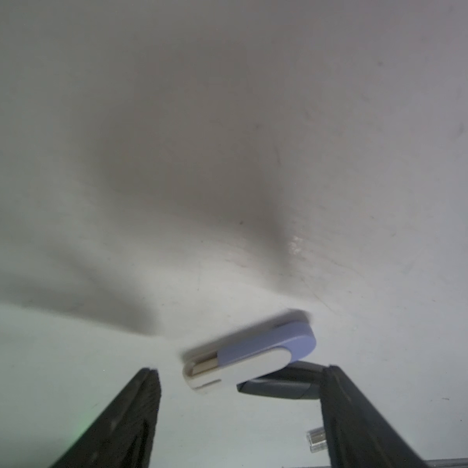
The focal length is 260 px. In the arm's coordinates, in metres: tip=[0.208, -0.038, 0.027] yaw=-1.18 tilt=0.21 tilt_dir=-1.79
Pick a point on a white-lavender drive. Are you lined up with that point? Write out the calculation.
White-lavender drive: pixel (249, 357)
Spot straight below the gripper: (235, 330)
Gap right in the picture ≈ 0.005 m
Gap up in the picture ≈ -0.010 m
Picture right, in the arm's axes = (cos(yaw), sin(yaw)) = (cos(-1.18), sin(-1.18)) = (0.381, -0.925)
Picture up, in the arm's axes = (-sin(yaw), cos(yaw)) = (0.925, 0.381)
Move = gap right * picture right + gap up * picture up = 0.005 * (0.381, -0.925) + (-0.010) * (0.925, 0.381) = (-0.007, -0.008) m
Goal = tip + move = (0.208, -0.038) + (-0.007, -0.008) = (0.201, -0.046) m
Length of the move = sqrt((-0.007)^2 + (-0.008)^2) = 0.011 m
Lined up (within 0.02 m)? 0.011 < 0.02, so yes
